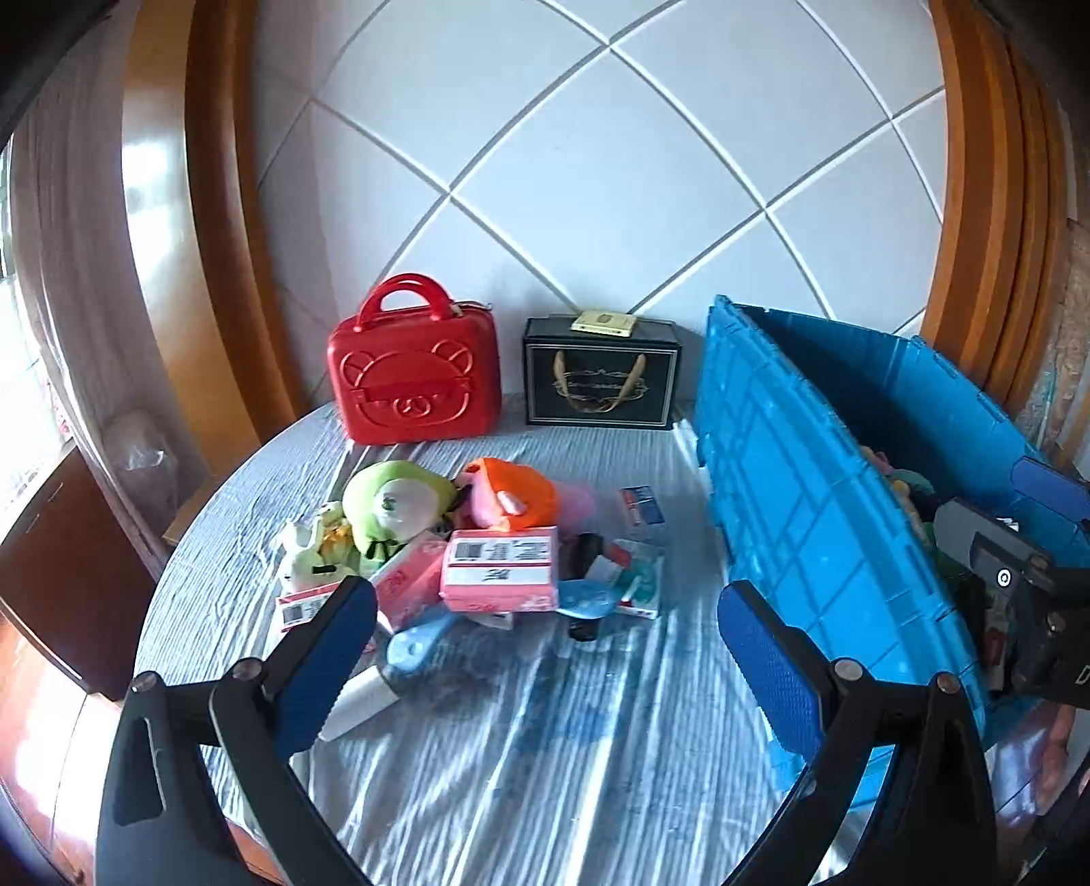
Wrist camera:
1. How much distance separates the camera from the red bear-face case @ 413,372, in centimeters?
Its depth is about 65.8 cm.
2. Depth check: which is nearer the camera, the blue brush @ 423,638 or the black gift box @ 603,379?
The blue brush is nearer the lens.
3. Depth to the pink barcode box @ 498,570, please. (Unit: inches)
16.1 in.
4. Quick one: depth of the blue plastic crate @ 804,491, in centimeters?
The camera is 27.2 cm from the blue plastic crate @ 804,491.
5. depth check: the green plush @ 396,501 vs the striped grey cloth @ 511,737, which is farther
It would be the green plush.
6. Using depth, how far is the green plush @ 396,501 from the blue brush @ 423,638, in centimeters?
It's about 15.3 cm.
